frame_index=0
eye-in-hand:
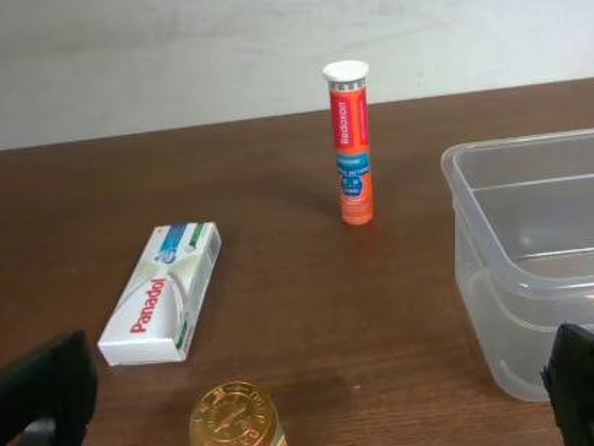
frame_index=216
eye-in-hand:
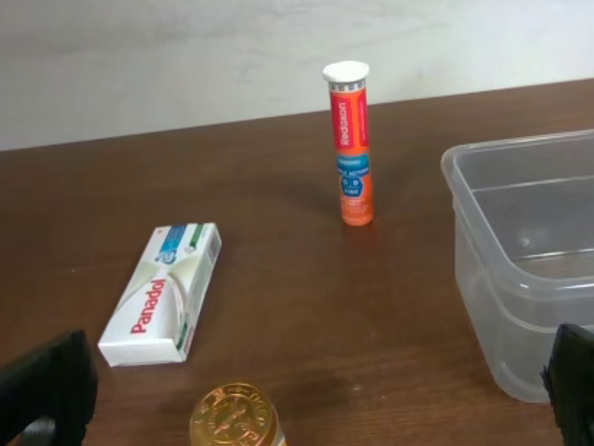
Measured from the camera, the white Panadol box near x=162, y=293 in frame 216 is 12.7 inches away.
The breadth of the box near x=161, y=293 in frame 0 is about 2.2 inches.
